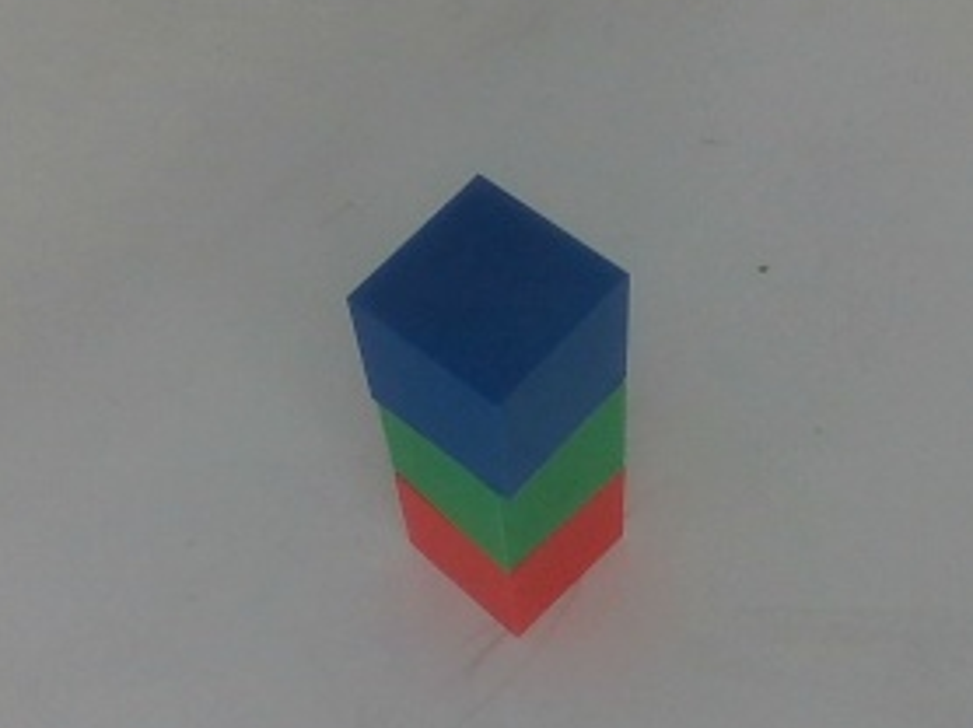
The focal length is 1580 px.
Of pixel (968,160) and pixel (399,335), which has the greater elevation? The one that's higher is pixel (399,335).
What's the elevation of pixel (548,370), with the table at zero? Pixel (548,370) is 144 mm above the table.
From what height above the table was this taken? The camera is 462 mm above the table.
